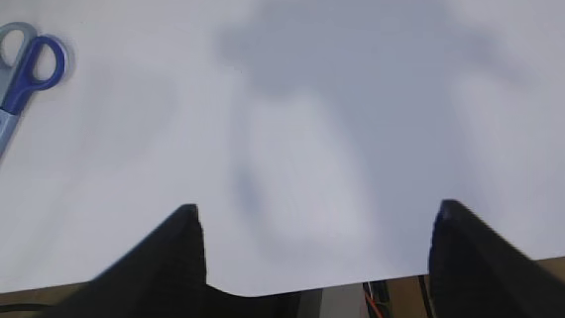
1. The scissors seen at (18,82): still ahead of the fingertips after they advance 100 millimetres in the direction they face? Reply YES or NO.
YES
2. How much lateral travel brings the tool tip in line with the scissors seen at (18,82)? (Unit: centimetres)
18.5 centimetres to the left
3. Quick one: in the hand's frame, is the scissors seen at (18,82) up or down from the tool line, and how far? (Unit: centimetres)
3.8 centimetres down
